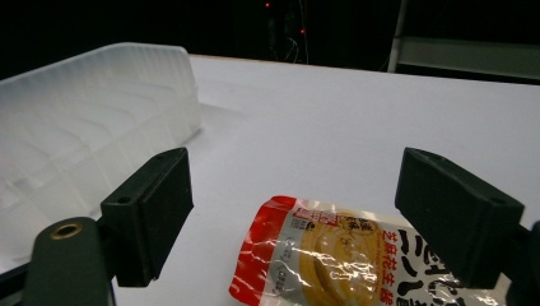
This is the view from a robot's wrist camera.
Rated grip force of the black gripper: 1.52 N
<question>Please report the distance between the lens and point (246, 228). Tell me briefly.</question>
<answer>214 mm.</answer>
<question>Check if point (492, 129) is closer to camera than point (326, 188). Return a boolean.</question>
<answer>false</answer>
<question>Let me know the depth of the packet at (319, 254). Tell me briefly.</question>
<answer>162 mm from the camera.</answer>
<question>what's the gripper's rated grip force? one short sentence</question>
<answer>The gripper's rated grip force is 1.52 N.</answer>
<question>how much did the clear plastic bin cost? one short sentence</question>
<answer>The photo doesn't show what the bin cost, so I can't tell.</answer>
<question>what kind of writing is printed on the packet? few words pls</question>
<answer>Chinese or Japanese-style characters</answer>
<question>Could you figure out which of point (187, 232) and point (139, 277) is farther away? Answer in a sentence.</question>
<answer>Point (187, 232) is the farther one.</answer>
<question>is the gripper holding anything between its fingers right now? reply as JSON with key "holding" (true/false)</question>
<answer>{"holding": false}</answer>
